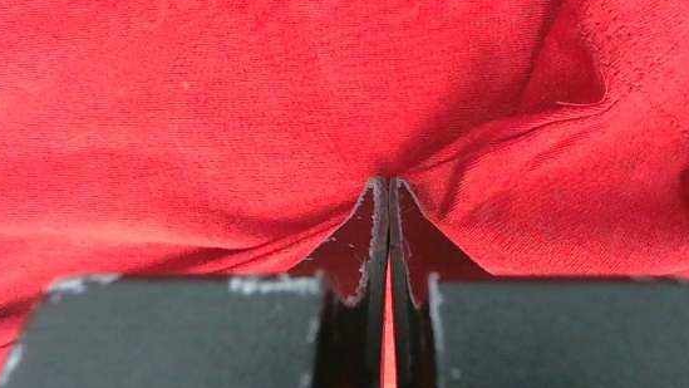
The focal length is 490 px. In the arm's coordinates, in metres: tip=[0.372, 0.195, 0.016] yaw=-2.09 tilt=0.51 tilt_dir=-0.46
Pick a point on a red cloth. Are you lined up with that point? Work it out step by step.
Red cloth: pixel (251, 18)
Spot straight below the gripper: (388, 189)
Error right in the image ≈ -0.036 m
Error up in the image ≈ 0.052 m
Image right, in the arm's axes = (cos(yaw), sin(yaw)) = (cos(-2.09), sin(-2.09)) = (-0.496, -0.868)
Image up, in the arm's axes = (-sin(yaw), cos(yaw)) = (0.868, -0.496)
Move = error right * image right + error up * image up = -0.036 * (-0.496, -0.868) + 0.052 * (0.868, -0.496) = (0.063, 0.005) m
Goal = tip + move = (0.372, 0.195) + (0.063, 0.005) = (0.435, 0.200) m
Length of the move = sqrt(0.063^2 + 0.005^2) = 0.063 m
Lined up (within 0.02 m)? 0.063 >= 0.02, so no
